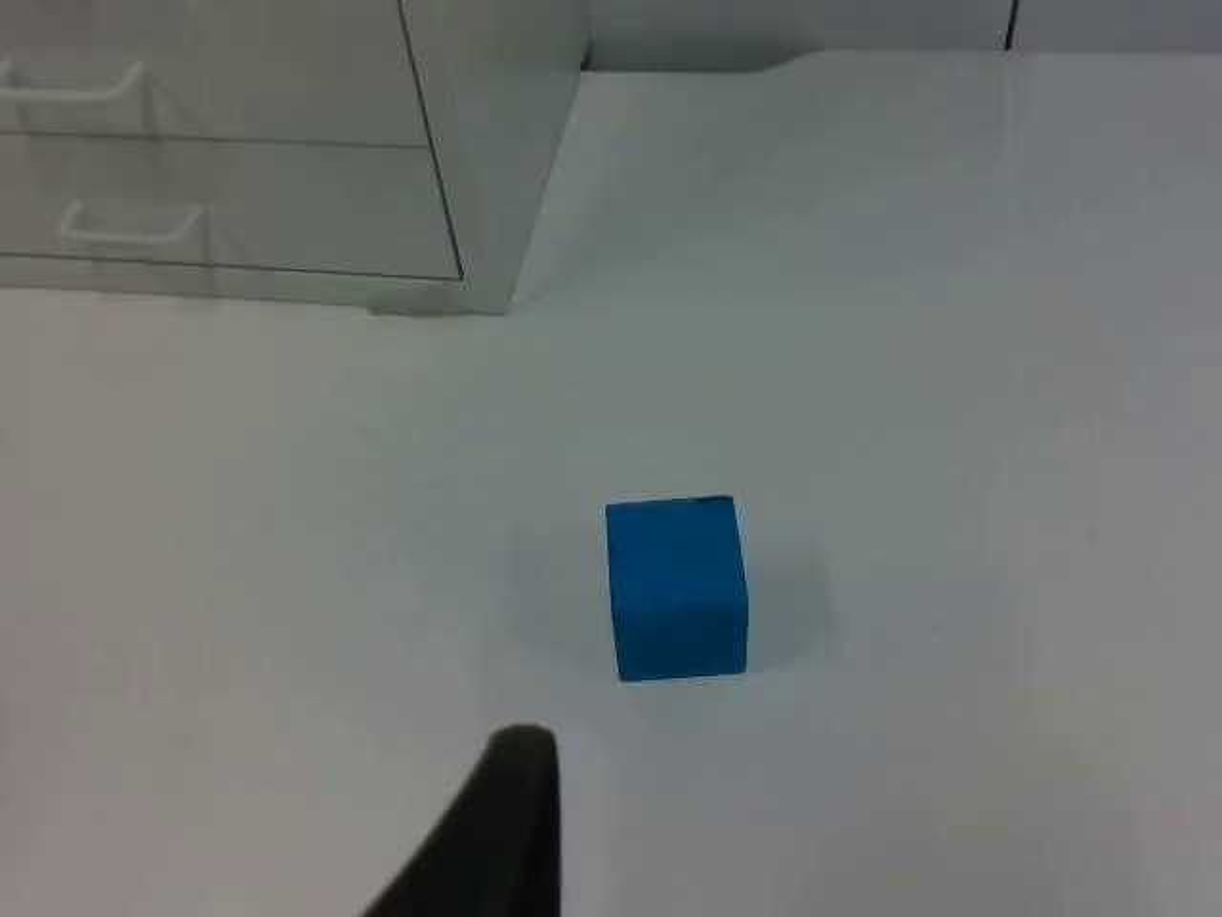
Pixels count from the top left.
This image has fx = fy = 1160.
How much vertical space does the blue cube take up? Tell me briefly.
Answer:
It stands 48 mm high.
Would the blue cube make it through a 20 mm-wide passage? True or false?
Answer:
false
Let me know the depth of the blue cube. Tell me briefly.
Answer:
412 mm or so.
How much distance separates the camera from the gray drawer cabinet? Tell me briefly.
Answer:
Estimated at 517 mm.
